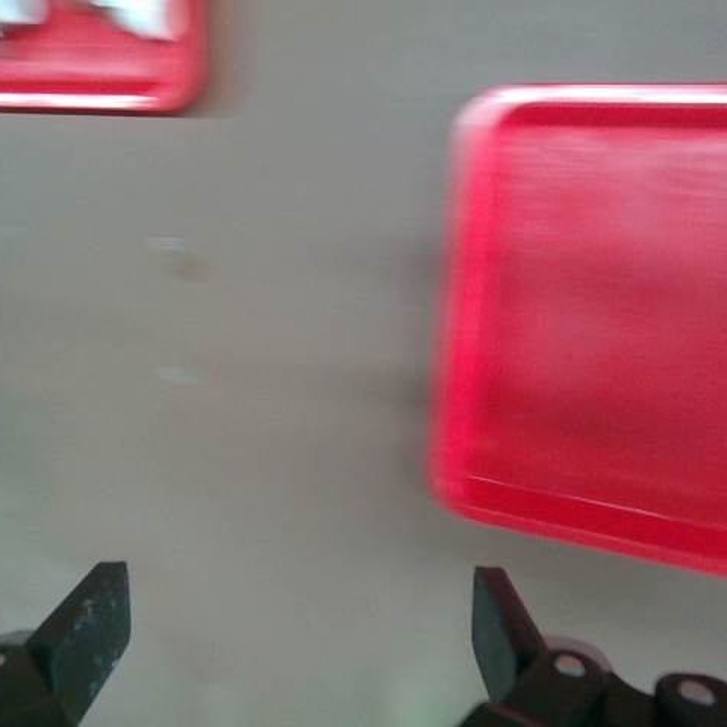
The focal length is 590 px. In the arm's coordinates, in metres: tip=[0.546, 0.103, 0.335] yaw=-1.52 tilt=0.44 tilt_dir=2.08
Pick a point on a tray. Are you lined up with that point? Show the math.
Tray: pixel (465, 439)
Where the gripper would land: (493, 319)
Gap right in the picture ≈ -0.015 m
Gap up in the picture ≈ -0.103 m
Picture right, in the arm's axes = (cos(yaw), sin(yaw)) = (cos(-1.52), sin(-1.52)) = (0.051, -0.999)
Picture up, in the arm's axes = (-sin(yaw), cos(yaw)) = (0.999, 0.051)
Move = gap right × picture right + gap up × picture up = -0.015 × (0.051, -0.999) + (-0.103) × (0.999, 0.051) = (-0.104, 0.010) m
New position = tip + move = (0.546, 0.103) + (-0.104, 0.010) = (0.442, 0.113) m
Length of the move = √((-0.104)² + 0.010²) = 0.104 m
Lined up (within 0.02 m)? 0.104 ≥ 0.02, so no
